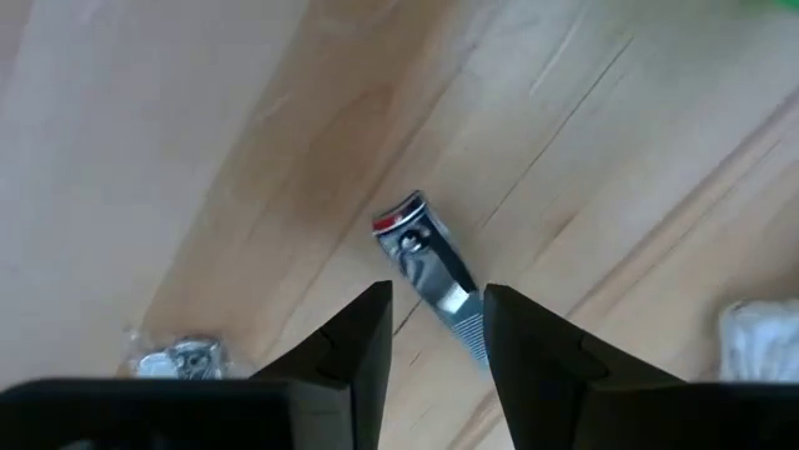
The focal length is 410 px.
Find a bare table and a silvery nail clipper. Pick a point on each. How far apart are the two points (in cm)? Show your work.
Bare table: at (187, 149), depth ≈ 9.5 cm
Silvery nail clipper: at (430, 270), depth ≈ 11.3 cm
Gap in the image plane ≈ 6.6 cm
Depth gap = 11.3 - 9.5 = 1.8 cm
Straight-line distance = √(gap in the image plane² + depth gap²) = √(6.6² + 1.8²) = 6.8 cm
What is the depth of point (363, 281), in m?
0.12
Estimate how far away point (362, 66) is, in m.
0.09
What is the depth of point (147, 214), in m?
0.10
